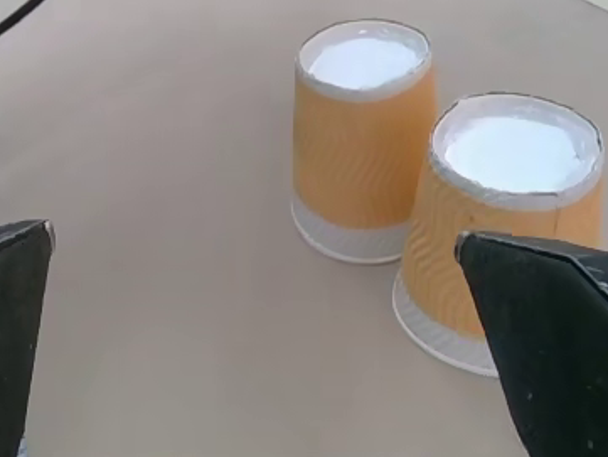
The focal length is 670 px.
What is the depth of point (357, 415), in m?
0.241
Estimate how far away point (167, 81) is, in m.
0.427
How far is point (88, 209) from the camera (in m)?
0.346
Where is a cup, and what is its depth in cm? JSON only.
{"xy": [368, 81], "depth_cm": 24.9}
